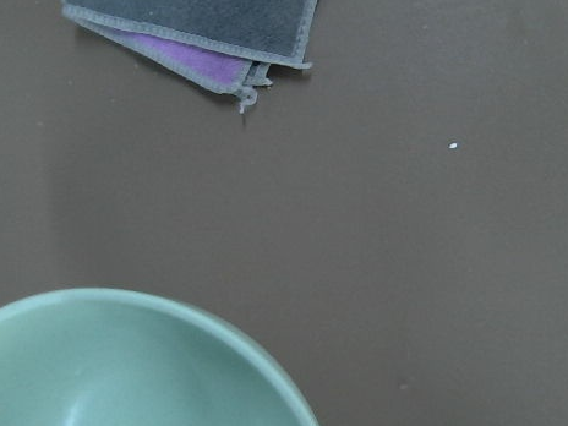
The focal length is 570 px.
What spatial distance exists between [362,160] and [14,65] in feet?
0.679

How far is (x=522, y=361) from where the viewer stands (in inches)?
10.65

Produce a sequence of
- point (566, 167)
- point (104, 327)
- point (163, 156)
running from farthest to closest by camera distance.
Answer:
point (163, 156)
point (566, 167)
point (104, 327)

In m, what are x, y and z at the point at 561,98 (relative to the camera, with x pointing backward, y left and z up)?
(-0.269, -0.132, 0.054)

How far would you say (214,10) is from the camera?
11.67 inches

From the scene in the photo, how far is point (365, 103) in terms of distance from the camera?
0.944 ft

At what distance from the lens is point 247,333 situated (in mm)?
298

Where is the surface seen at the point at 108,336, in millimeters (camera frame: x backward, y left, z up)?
(-203, 63, -44)

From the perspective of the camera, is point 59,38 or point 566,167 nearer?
point 566,167

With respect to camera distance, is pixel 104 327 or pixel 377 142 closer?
pixel 104 327

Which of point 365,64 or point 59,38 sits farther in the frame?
point 59,38

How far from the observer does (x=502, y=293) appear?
27.3cm

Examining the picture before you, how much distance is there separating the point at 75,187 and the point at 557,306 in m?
0.260

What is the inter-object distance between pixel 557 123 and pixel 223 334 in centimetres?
18.7

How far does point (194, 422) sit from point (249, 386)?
0.025 meters

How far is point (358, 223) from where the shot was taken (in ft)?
0.943

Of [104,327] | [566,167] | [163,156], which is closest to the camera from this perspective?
[104,327]

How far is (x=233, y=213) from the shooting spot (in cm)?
30.1

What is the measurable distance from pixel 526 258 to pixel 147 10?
23.1 centimetres

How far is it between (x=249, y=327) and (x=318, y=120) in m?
0.114

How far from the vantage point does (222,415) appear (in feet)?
0.675

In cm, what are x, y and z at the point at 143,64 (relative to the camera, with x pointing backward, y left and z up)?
(-31.3, 7.6, 8.1)

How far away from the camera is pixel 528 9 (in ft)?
0.895
